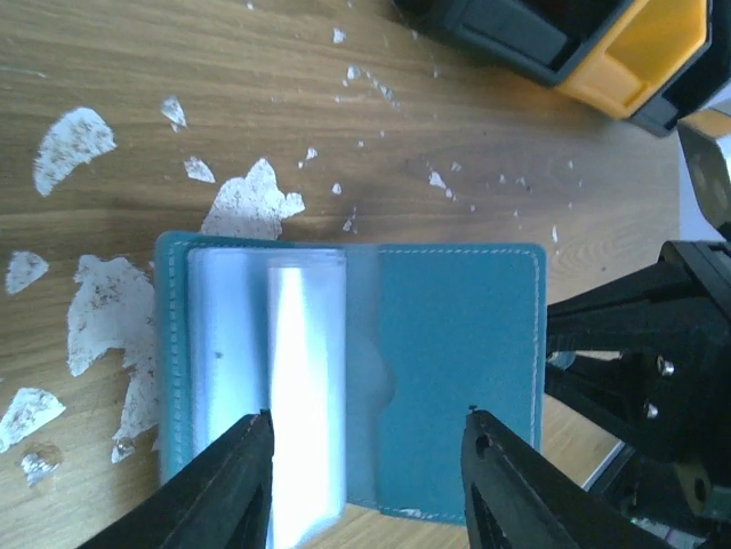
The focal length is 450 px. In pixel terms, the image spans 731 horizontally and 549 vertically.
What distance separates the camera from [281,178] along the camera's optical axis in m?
0.168

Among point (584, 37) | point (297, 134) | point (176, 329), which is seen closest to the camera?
point (176, 329)

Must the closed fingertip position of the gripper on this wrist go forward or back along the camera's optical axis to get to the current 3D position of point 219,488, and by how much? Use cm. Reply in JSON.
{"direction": "back", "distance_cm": 2.8}

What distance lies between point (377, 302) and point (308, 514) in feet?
0.235

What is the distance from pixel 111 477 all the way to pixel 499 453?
11.7 centimetres

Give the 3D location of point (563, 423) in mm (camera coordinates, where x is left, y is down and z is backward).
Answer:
(-158, 114, -352)

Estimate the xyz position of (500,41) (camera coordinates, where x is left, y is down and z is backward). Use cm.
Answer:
(-6.4, -11.1, -20.9)

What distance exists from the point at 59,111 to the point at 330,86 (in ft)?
0.324

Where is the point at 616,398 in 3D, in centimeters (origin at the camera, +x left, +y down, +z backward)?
(-10.5, 4.9, -18.4)

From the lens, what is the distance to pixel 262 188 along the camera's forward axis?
163 mm

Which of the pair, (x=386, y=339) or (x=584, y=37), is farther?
(x=584, y=37)

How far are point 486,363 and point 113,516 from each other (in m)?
0.125

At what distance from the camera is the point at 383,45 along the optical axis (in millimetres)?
202

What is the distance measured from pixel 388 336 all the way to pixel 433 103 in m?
0.133

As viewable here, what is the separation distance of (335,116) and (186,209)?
0.249 ft

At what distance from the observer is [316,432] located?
0.463ft

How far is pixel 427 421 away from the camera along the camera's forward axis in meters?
0.154

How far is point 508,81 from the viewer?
279mm

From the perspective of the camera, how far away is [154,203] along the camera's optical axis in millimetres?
138

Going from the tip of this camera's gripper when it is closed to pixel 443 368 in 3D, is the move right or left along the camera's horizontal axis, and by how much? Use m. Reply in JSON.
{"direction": "right", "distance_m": 0.027}

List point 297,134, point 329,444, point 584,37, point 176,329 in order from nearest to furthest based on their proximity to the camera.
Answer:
point 176,329 → point 329,444 → point 297,134 → point 584,37

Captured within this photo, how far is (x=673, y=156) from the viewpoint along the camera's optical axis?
0.558 meters

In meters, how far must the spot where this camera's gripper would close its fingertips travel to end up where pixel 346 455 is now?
0.073

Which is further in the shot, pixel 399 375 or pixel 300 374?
pixel 399 375

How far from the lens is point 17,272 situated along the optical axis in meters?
0.115

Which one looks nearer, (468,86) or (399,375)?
(399,375)

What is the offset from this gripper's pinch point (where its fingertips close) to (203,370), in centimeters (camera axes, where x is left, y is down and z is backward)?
(4.4, -1.0, -2.4)
